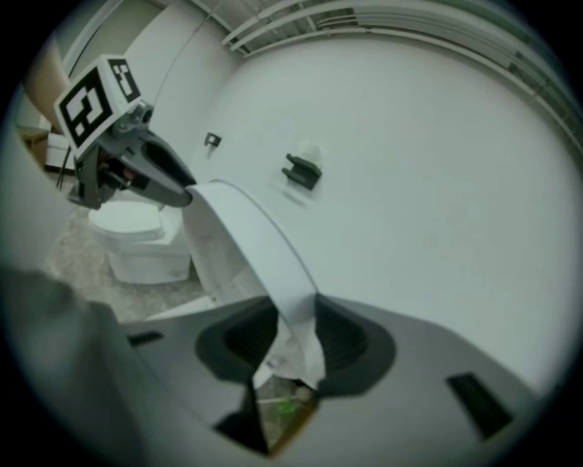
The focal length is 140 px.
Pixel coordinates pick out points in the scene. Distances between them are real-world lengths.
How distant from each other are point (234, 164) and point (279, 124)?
0.445m

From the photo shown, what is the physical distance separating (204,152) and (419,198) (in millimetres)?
1886

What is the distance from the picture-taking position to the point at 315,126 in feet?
2.115

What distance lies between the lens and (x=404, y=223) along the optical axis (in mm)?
442

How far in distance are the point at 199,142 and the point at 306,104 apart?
1571mm

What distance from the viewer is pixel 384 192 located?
0.483 metres

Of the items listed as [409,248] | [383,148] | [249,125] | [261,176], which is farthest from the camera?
[249,125]

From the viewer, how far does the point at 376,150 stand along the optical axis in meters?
0.499

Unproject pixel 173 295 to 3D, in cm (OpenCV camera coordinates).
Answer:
(-85.5, 48.1, 73.2)

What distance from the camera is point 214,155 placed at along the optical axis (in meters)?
1.143

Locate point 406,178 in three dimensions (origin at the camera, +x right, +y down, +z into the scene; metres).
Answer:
(0.457, -0.203, 0.441)

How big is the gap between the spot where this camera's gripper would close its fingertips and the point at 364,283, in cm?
52.2

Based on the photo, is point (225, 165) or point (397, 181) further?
point (225, 165)

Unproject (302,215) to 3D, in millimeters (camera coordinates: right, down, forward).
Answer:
(46, -62, 652)

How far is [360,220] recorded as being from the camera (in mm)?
526

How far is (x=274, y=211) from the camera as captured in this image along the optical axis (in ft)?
2.407

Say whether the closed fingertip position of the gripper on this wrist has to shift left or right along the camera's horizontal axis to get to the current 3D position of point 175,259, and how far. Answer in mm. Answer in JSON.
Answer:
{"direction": "left", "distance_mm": 836}

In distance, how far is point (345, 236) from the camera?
55.1 centimetres

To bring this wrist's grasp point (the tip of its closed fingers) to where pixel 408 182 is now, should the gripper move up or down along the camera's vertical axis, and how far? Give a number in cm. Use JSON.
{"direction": "up", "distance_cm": 23.6}

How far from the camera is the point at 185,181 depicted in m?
0.169

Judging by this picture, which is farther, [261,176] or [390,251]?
[261,176]

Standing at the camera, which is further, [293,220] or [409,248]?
[293,220]

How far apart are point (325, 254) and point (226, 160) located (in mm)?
1079

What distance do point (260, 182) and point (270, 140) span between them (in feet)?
0.985

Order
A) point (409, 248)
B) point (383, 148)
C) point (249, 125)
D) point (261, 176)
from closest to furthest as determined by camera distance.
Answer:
point (409, 248), point (383, 148), point (261, 176), point (249, 125)

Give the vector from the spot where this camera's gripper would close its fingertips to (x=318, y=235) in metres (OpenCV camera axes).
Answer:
(0.120, -0.021, 0.503)

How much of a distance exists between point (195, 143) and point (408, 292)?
2.574m
